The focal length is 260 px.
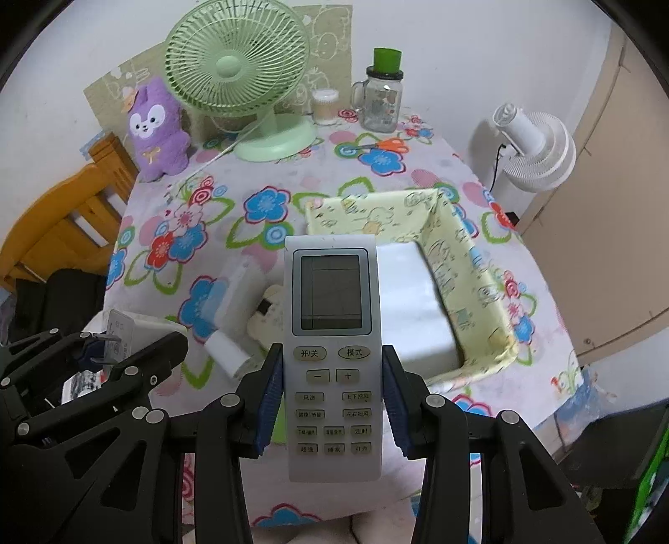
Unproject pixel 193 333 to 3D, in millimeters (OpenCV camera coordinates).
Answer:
(-175, 60, 289)

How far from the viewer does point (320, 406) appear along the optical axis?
0.336ft

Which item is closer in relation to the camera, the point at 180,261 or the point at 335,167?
the point at 180,261

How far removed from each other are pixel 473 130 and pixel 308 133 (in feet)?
1.950

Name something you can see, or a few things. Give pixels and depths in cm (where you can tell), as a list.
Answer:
- white fan [535, 147]
- yellow patterned box [473, 268]: 21.9 cm
- grey air-conditioner remote [333, 335]: 11.0 cm
- white plug charger [228, 354]: 22.7 cm
- white block [414, 310]: 28.9 cm

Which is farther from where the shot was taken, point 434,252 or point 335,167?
point 335,167

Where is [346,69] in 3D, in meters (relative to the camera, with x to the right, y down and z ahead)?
(0.033, -0.490, 0.428)

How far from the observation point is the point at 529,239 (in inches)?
44.16

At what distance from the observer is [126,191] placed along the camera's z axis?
459 millimetres

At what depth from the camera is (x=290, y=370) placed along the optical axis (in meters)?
0.106

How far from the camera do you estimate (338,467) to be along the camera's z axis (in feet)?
0.325

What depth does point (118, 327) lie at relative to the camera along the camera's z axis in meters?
0.097

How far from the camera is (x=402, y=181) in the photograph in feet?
1.295

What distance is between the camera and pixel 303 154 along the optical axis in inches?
17.07

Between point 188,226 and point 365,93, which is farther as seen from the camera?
point 365,93

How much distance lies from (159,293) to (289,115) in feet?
1.457

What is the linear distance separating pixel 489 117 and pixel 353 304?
0.902 meters

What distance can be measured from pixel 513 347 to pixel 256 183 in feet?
1.404
